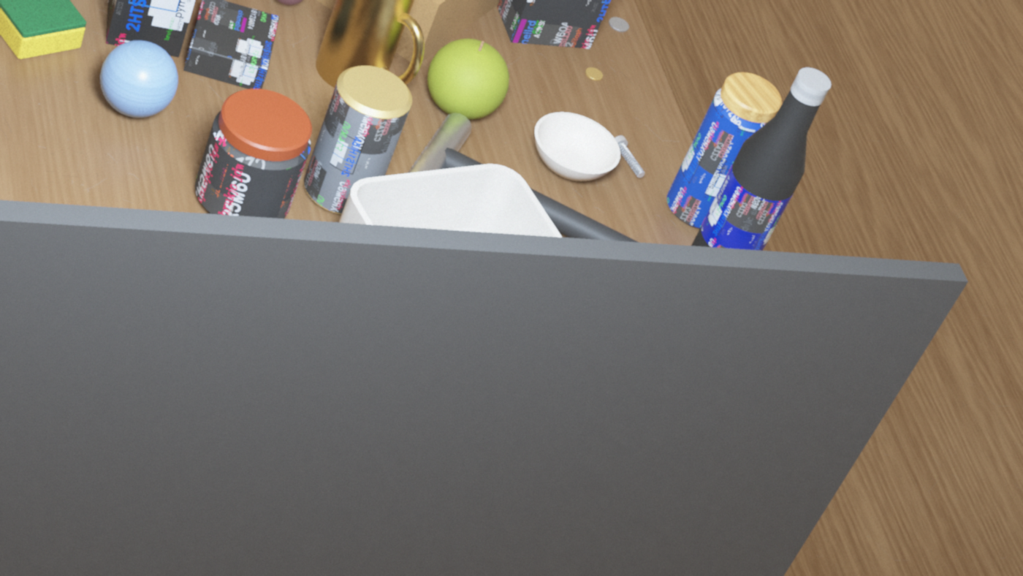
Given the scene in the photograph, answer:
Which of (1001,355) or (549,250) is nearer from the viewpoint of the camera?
(549,250)

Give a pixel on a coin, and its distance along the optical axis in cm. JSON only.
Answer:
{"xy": [619, 24], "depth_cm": 235.8}

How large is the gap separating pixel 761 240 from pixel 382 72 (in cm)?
37.4

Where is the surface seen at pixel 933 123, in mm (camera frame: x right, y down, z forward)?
(746, -290, 4096)

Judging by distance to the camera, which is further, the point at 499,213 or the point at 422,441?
the point at 499,213

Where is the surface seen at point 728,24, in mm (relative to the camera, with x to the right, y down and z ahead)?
(385, -468, 4115)

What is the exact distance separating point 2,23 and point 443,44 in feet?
1.414

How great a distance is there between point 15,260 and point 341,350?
26.3cm

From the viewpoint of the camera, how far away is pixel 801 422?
1911mm

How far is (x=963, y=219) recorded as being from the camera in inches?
154.28

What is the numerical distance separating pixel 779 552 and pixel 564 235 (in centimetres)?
34.1

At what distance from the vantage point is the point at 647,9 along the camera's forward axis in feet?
13.343

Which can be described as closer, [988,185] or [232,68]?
[232,68]

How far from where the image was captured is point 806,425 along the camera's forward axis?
1915mm

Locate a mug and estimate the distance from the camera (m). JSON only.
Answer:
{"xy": [367, 37], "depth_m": 2.100}

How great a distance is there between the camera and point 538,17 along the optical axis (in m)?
2.264

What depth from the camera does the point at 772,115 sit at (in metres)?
2.076

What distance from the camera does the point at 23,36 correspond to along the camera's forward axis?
79.33 inches

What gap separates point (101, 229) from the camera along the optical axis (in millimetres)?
1566
